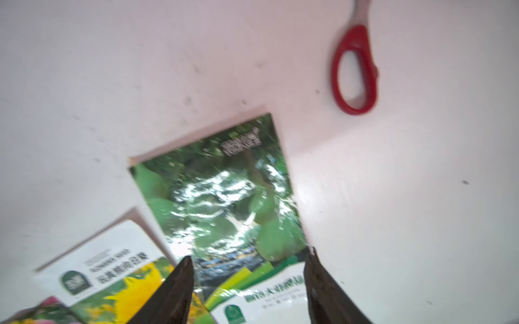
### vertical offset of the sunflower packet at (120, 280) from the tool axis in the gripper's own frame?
8.0 centimeters down relative to the gripper axis.

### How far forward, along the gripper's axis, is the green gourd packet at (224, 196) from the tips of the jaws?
6.3 centimeters more.

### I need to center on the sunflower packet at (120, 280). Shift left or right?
That's left.

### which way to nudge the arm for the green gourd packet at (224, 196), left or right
From what I can see, left.

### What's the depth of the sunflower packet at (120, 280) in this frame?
Roughly 16.9 centimeters from the viewpoint.

